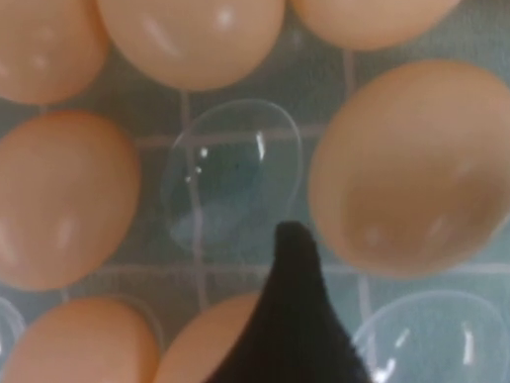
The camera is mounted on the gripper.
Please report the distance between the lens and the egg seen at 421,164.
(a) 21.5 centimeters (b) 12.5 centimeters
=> (b)
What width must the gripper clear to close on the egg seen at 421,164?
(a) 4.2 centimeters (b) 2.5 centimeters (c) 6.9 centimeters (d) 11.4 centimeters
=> (a)
